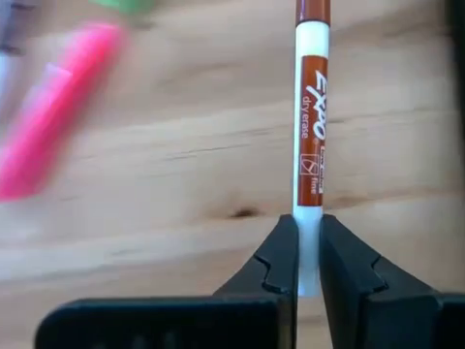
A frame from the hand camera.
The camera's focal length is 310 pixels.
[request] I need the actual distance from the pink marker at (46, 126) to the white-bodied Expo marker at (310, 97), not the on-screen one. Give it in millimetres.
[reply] approx 111 mm
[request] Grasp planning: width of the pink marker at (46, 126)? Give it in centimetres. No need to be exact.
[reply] 2 cm
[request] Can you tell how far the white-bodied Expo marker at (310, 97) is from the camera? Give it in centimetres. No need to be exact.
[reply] Close to 9 cm.
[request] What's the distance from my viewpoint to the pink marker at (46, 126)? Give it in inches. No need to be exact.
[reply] The pink marker at (46, 126) sits about 5 in away.
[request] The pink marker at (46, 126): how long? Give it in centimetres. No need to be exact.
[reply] I'd put the pink marker at (46, 126) at 9 cm.
